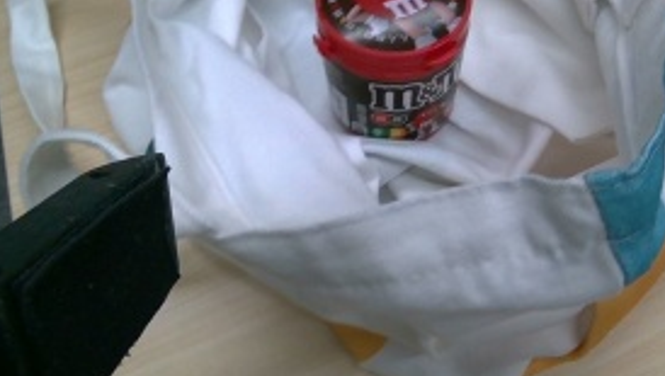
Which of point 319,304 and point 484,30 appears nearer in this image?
point 319,304

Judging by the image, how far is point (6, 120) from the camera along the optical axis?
0.312 meters

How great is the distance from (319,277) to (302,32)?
187 mm

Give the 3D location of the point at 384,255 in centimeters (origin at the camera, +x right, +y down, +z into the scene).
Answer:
(1.6, 2.0, 15.6)

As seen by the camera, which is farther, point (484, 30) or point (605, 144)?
point (484, 30)

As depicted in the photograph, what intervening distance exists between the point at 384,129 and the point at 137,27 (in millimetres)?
114

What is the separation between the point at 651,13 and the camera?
175 mm

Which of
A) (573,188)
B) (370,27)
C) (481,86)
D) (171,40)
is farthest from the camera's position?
(481,86)

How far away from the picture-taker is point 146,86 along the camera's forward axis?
0.708 ft

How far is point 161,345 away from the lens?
0.247m

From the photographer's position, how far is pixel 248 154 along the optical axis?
20.6 cm

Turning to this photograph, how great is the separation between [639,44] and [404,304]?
12.7 centimetres

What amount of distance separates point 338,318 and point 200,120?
9.8 cm

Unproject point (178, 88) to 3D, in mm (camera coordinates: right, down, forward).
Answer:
(-65, -43, 231)

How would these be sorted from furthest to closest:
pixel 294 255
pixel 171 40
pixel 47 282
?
pixel 171 40
pixel 294 255
pixel 47 282

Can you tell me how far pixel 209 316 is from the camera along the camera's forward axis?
250mm

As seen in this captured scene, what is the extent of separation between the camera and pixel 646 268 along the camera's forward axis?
0.146 m

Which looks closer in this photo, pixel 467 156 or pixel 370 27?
pixel 370 27

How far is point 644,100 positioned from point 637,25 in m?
0.041

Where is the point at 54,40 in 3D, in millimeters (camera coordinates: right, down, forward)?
(-166, -90, 332)

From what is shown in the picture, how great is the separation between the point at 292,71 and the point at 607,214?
20.2 centimetres

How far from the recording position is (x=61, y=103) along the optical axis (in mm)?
309

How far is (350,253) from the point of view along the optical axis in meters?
0.157
